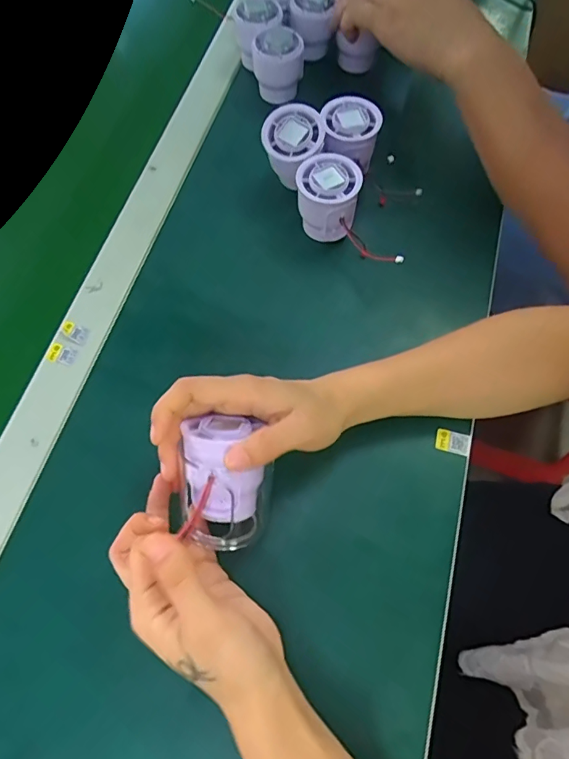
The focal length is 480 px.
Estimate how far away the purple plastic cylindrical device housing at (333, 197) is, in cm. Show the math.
Opposite edges: (327, 152), (327, 243)
Actual span ≈ 7.7 cm
Span in pixels = 243 - 152 = 91 px
Distance from the camera = focal length × actual span / span in pixels = 480 × 7.7 / 91 = 40.6 cm
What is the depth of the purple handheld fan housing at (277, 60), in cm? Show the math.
Opposite edges: (278, 24), (278, 105)
Actual span ≈ 8.0 cm
Span in pixels = 105 - 24 = 81 px
Distance from the camera = focal length × actual span / span in pixels = 480 × 8.0 / 81 = 47.4 cm
